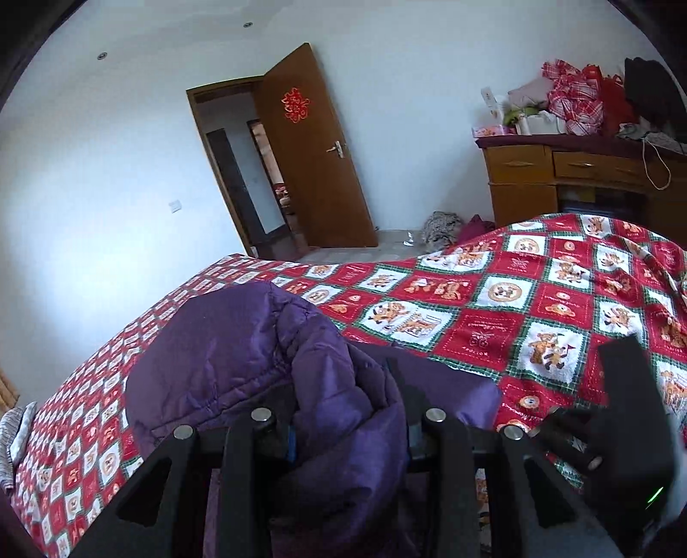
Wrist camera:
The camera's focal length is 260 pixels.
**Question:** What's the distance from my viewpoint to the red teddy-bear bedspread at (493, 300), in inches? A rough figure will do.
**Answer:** 14 inches

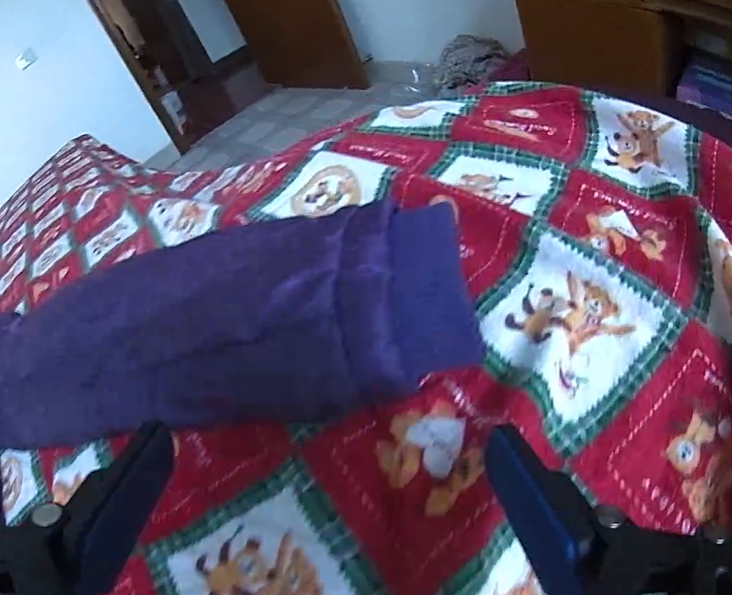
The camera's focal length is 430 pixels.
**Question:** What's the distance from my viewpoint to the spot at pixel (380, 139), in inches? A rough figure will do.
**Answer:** 15 inches

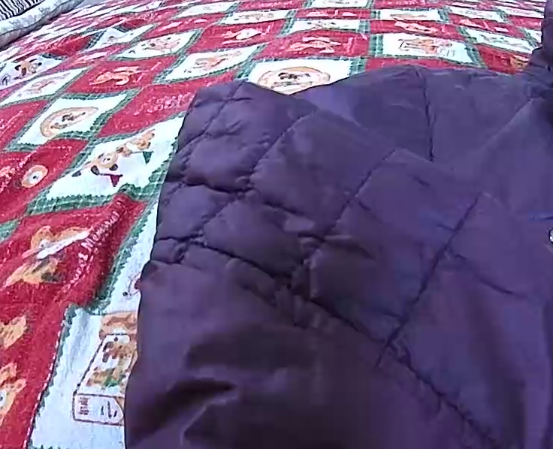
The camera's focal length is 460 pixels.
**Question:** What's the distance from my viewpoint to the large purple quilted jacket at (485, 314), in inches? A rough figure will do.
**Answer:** 4 inches

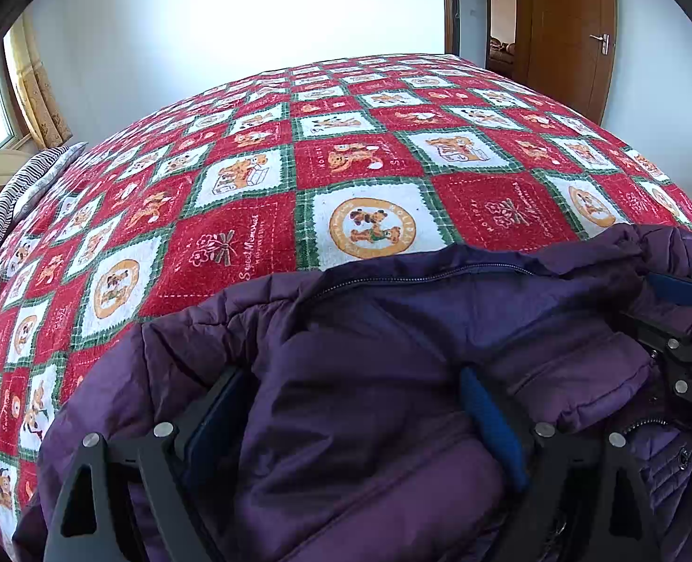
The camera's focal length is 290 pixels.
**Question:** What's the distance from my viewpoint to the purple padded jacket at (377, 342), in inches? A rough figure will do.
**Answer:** 4 inches

